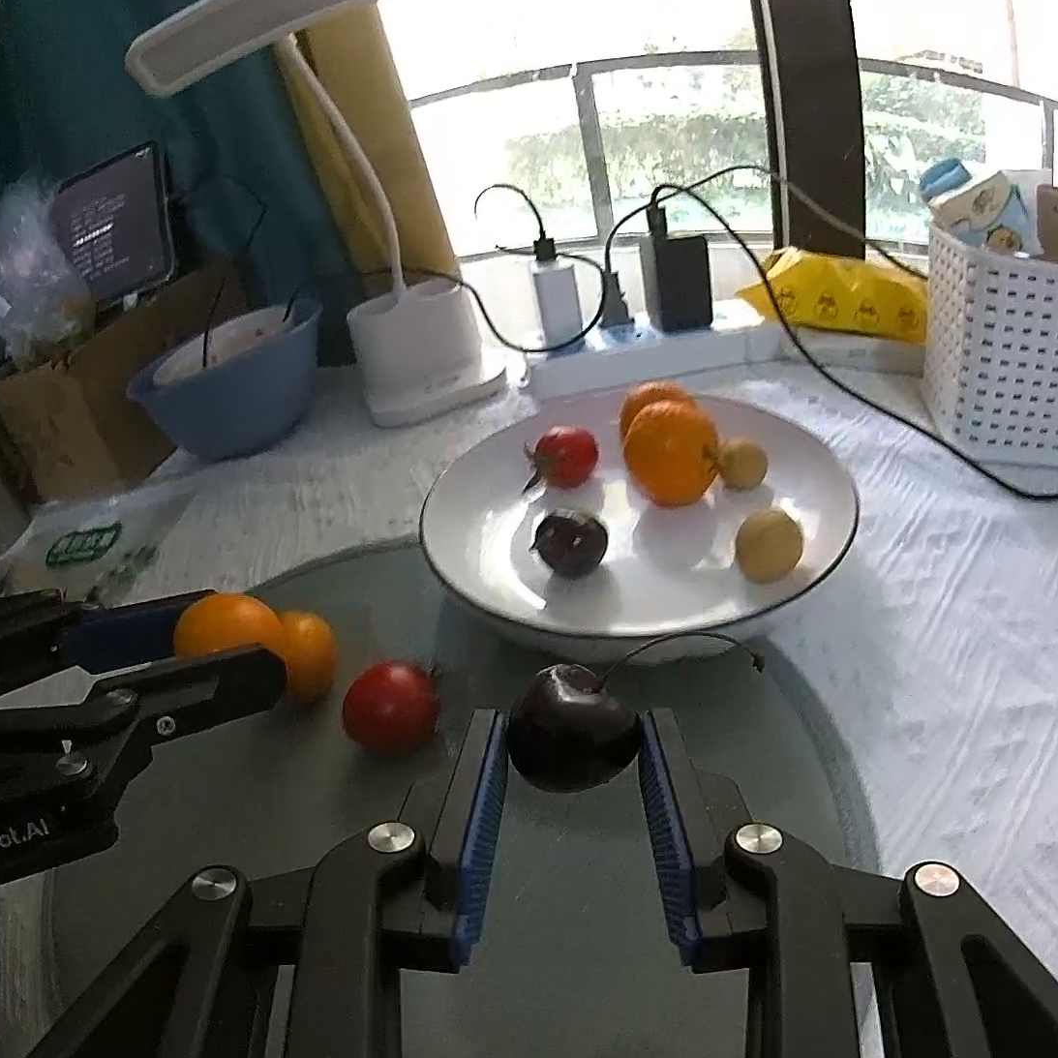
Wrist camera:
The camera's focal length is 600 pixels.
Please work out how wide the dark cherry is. 2.5 cm.
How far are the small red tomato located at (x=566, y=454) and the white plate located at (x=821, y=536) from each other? 12.2 cm.
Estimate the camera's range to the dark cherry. 11.3 cm.
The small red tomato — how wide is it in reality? 3.2 cm.
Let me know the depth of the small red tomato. 27.4 cm.
